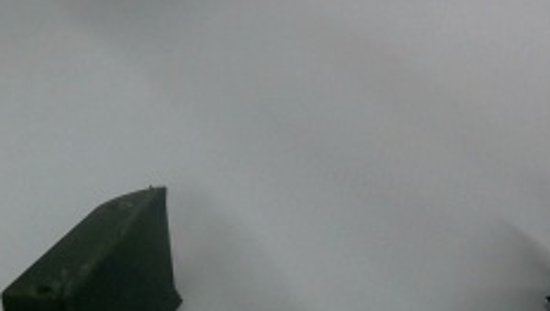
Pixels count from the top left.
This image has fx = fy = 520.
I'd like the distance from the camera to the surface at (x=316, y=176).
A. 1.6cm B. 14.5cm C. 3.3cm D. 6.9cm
B.
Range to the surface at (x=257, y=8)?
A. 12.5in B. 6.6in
B.
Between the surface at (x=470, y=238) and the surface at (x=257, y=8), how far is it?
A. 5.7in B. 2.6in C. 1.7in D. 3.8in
D.
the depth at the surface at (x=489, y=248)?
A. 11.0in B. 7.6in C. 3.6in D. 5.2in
D.
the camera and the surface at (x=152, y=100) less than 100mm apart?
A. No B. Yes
A.
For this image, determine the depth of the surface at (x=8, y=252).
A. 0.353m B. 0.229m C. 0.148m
C.
